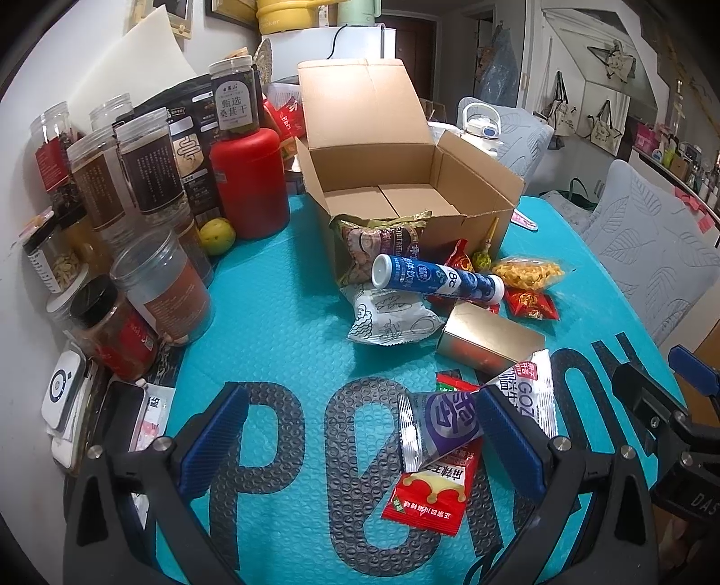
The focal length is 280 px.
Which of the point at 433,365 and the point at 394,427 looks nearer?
the point at 394,427

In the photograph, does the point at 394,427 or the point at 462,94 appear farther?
the point at 462,94

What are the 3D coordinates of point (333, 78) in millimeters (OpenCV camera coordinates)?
(-50, -437, 402)

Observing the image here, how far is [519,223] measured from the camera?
42.0 cm

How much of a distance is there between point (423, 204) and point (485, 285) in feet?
0.788

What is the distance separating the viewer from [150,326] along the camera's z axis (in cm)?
23.5

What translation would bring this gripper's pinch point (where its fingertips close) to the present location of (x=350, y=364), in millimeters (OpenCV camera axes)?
(-8, 21, 120)

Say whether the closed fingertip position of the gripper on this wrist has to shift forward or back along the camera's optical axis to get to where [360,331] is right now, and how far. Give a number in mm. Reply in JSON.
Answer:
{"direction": "forward", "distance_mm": 95}

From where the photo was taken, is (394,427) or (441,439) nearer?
(441,439)

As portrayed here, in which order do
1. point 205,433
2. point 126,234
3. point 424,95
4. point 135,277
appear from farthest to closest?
point 424,95, point 126,234, point 135,277, point 205,433

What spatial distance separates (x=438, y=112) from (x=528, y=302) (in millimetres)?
1229

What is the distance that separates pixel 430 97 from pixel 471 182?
12.479 feet

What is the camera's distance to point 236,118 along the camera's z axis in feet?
0.886

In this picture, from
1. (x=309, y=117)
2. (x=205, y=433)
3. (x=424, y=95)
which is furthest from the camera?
(x=424, y=95)

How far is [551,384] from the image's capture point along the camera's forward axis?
0.147 m

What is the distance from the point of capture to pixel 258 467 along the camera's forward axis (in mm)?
181

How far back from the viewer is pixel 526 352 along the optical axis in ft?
0.693

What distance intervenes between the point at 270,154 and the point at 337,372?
0.285 m

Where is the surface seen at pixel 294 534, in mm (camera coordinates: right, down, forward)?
(-46, 167, 144)

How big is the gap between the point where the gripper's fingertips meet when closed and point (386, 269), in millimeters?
104

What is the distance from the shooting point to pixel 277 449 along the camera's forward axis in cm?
19.3

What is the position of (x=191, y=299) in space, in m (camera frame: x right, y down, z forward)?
(-0.172, -0.005, 0.245)

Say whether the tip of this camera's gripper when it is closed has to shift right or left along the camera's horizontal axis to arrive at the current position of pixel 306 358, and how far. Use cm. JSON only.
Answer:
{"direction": "left", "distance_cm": 4.9}

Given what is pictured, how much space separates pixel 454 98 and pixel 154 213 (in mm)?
3633

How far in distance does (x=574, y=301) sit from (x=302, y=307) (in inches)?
14.45

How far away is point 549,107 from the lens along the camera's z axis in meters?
1.249

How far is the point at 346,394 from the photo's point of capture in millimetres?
230
